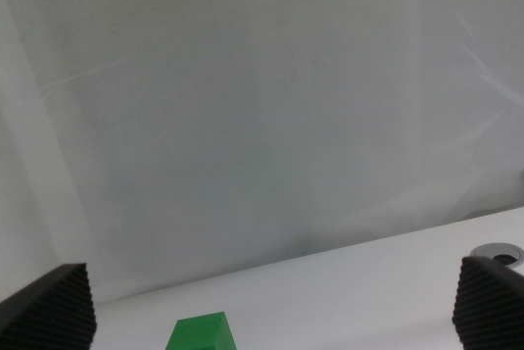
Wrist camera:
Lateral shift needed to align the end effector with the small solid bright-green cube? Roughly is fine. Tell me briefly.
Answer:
For the small solid bright-green cube: 6 cm to the left.
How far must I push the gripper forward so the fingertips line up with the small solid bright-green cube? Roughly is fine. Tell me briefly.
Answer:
Roughly 24 cm.
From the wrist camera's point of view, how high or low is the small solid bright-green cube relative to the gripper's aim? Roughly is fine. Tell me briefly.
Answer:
The small solid bright-green cube is 21 cm down.
